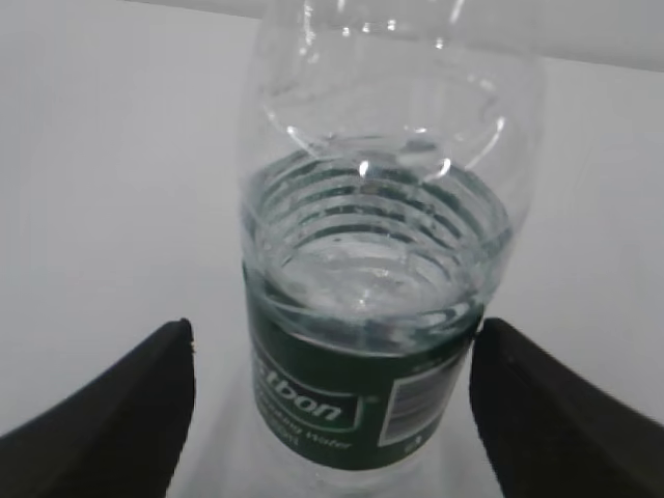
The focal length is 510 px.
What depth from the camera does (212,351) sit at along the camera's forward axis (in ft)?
0.622

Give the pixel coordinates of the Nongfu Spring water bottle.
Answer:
[374,312]

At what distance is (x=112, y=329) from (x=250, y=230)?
0.073 metres

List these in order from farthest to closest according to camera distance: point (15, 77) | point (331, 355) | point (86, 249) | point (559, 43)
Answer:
point (559, 43), point (15, 77), point (86, 249), point (331, 355)

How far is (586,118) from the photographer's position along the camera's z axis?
1.111 ft

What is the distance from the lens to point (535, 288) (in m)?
0.222

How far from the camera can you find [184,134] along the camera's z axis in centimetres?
30.1

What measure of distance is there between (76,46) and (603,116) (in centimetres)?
37.8

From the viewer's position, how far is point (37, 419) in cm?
7.8

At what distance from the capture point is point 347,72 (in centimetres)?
37.6

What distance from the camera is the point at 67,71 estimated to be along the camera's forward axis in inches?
13.80

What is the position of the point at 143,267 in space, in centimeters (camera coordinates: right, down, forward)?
(-8.2, 1.6, 21.9)

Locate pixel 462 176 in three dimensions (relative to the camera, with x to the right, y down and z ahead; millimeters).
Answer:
(71, -30, 283)

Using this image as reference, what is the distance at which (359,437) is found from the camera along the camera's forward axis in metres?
0.121

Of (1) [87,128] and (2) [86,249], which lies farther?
(1) [87,128]

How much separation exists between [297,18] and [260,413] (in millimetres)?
392

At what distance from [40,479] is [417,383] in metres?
0.071

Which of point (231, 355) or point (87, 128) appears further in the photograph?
point (87, 128)
